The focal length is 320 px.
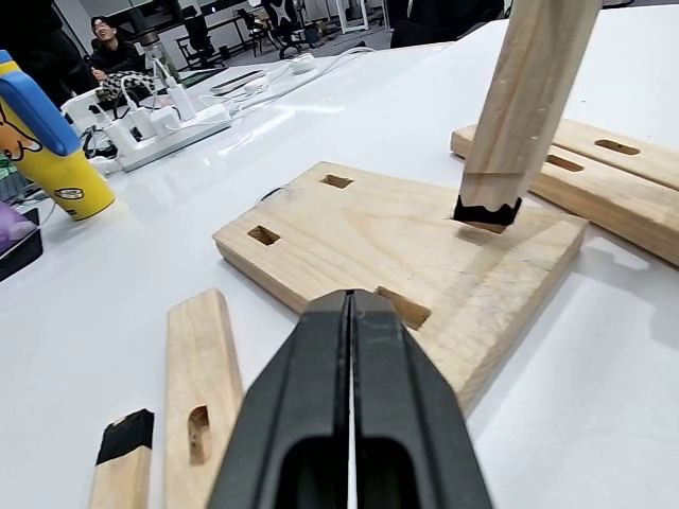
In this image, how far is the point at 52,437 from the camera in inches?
7.87

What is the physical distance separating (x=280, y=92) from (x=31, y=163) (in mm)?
474

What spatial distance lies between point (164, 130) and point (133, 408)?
1.852ft

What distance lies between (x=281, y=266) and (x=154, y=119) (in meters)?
0.548

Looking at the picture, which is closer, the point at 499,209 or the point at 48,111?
the point at 499,209

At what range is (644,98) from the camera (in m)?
0.292

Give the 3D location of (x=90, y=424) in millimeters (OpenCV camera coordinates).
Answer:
(-159, 92, 200)

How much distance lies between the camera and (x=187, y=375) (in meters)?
0.179

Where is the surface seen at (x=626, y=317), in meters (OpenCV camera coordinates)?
(0.136, 0.020, 0.156)

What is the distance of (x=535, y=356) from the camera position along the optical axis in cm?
15.5

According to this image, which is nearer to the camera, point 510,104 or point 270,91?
point 510,104

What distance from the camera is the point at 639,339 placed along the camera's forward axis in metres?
0.147

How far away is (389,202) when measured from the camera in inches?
9.56

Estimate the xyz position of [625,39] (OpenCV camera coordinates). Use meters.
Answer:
(0.357, -0.304, 0.402)

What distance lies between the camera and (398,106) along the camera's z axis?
1.478 ft

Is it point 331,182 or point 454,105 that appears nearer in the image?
point 331,182

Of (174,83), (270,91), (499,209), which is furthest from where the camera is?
(270,91)

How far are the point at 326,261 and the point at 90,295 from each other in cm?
25.9

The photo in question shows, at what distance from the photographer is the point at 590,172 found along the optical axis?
0.689ft

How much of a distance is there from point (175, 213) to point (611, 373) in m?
0.436

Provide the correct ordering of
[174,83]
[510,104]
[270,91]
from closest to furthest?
[510,104]
[174,83]
[270,91]

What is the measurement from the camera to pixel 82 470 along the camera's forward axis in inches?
7.00

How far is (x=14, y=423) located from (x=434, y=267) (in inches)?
11.88
